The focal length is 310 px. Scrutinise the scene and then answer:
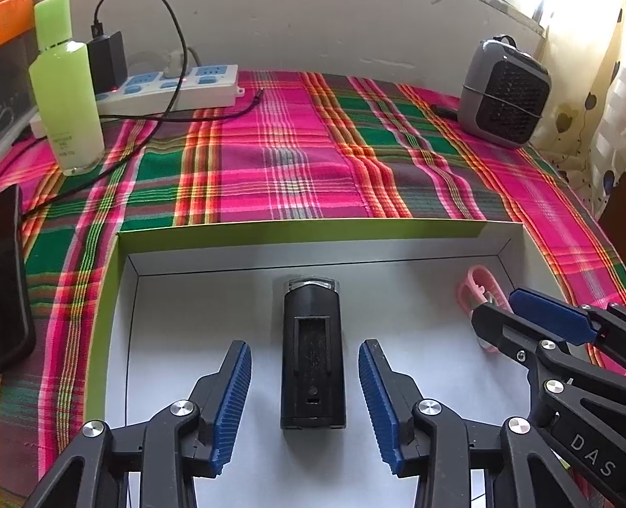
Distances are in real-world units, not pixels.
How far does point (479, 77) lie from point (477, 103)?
33mm

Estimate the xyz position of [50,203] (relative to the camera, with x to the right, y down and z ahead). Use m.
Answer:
(-0.203, -0.043, 0.174)

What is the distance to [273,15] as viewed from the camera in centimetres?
36.7

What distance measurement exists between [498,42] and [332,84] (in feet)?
0.736

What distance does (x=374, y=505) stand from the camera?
97 mm

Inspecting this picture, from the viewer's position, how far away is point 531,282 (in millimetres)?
168

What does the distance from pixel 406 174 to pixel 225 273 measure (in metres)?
0.165

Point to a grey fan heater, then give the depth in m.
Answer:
(505, 95), 0.281 m

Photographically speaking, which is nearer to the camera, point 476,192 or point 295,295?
point 295,295

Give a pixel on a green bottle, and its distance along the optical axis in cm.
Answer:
[66, 90], 14.7 cm

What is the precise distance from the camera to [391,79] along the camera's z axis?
486 millimetres

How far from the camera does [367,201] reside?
21.4 centimetres

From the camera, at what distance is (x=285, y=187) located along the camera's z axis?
21.1 centimetres

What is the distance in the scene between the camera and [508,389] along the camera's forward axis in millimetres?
138

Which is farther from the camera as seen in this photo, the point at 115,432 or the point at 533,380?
the point at 533,380

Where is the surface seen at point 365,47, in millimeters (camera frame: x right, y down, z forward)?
(90, -350, 433)

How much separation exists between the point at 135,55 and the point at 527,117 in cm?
56.6

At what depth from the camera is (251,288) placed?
156 mm

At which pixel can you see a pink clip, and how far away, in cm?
[480,288], 15.9 cm

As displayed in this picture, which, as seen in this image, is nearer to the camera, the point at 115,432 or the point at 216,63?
the point at 115,432

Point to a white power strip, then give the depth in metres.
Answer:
(169,87), 0.258 metres
